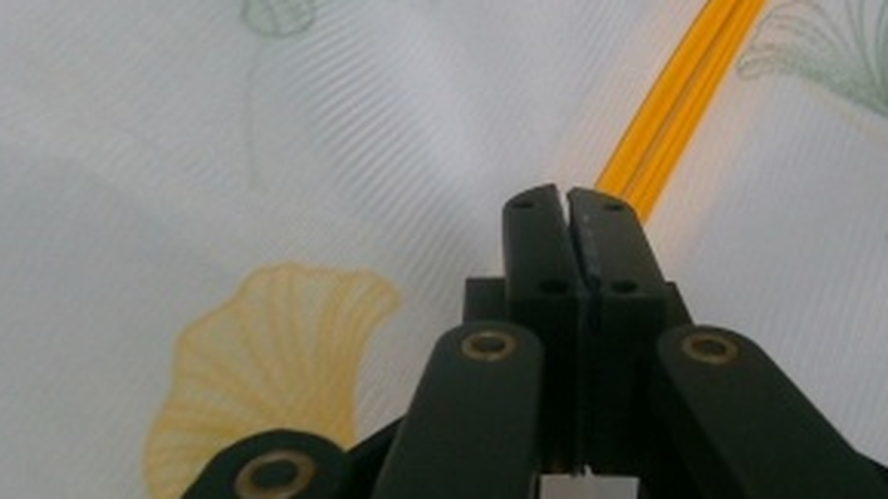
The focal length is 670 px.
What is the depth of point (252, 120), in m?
0.115
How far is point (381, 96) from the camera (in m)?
0.120
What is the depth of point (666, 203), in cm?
12.2
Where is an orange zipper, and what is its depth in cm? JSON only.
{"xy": [702, 53], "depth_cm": 13.2}
